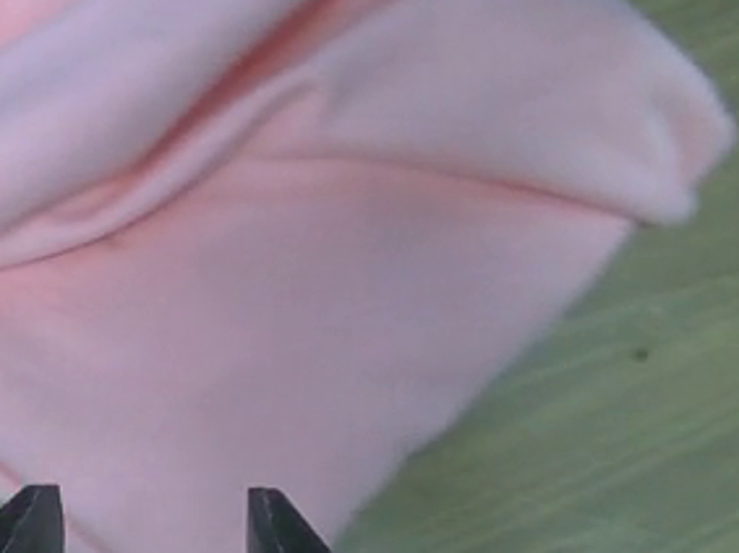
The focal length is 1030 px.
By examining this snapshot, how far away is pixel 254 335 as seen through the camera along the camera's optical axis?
0.248 metres

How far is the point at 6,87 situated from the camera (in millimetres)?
216

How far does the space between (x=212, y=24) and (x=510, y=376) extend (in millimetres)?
138

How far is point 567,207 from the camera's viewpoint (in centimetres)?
26.6

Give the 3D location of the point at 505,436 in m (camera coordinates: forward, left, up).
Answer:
(0.304, -0.039, -0.047)

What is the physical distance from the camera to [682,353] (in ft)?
1.066

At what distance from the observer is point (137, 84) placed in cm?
21.9

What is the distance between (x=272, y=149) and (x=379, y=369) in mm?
59

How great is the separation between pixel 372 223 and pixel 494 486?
0.095 m

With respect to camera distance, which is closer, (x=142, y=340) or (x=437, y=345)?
(x=142, y=340)

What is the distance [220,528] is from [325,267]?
2.68 inches

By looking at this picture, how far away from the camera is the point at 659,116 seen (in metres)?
0.260

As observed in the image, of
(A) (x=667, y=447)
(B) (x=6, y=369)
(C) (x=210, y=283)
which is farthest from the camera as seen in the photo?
(A) (x=667, y=447)

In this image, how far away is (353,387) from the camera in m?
0.253

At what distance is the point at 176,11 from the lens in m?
0.228

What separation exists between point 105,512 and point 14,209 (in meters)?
0.072

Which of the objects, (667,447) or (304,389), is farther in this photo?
(667,447)

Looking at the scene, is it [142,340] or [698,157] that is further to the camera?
[698,157]

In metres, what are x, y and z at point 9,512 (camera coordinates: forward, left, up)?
(0.121, 0.045, -0.029)

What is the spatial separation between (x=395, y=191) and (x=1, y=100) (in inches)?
3.72

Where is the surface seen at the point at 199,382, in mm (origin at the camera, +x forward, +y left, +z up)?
(243, 41, -25)

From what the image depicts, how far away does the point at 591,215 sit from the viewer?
0.268 metres

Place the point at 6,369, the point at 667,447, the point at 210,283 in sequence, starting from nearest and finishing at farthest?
the point at 6,369 → the point at 210,283 → the point at 667,447
